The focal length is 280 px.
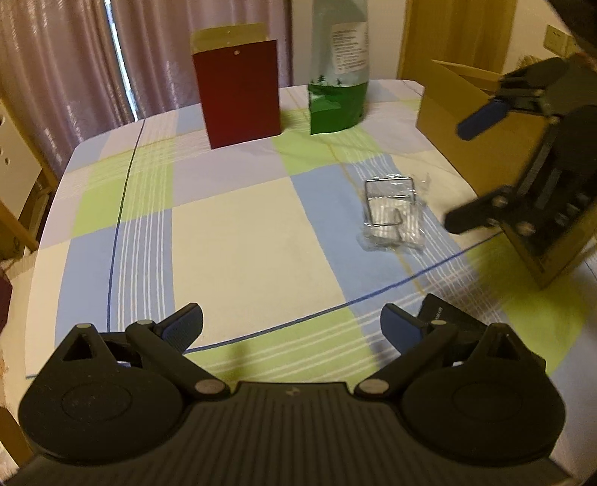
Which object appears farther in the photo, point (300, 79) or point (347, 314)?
point (300, 79)

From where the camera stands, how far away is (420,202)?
31.5cm

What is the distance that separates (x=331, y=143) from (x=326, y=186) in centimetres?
9.9

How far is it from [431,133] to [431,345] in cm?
42.3

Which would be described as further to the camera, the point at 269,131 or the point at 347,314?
the point at 269,131

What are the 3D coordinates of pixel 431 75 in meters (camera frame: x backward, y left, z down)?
(-0.345, -0.209, -0.259)

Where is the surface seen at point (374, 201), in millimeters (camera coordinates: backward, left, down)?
(-289, -81, -43)

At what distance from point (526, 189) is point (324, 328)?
0.182 m

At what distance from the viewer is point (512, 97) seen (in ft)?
0.448

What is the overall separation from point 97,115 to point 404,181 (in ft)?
4.768

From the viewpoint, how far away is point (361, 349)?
0.701ft

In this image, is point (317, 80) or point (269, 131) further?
point (269, 131)

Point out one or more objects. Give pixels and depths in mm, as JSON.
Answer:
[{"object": "table", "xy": [243, 238], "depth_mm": 282}]

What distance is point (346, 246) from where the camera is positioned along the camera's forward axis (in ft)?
0.911

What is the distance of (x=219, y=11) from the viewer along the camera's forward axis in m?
0.893

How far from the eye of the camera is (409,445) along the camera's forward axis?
41 mm

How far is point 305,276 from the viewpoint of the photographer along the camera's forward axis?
25.7 cm

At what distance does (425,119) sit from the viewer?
15.83 inches
